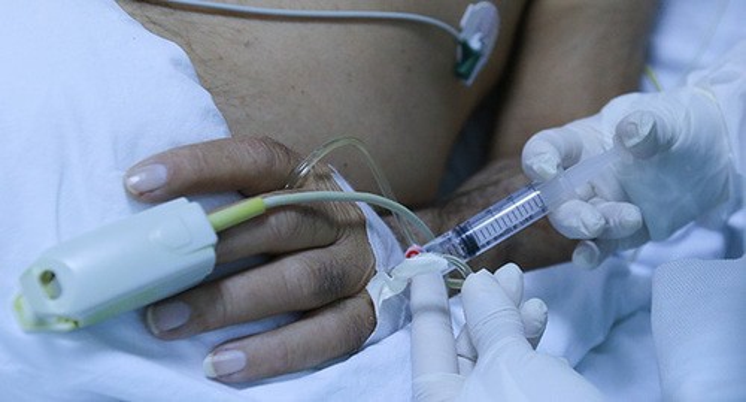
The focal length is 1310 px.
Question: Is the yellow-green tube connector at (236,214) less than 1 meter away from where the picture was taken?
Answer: yes

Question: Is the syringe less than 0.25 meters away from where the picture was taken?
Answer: no

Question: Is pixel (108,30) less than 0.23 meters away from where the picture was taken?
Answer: no

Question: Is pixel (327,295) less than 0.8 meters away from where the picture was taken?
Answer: yes

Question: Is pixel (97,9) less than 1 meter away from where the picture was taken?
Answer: yes

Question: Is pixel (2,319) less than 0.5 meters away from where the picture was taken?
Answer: yes

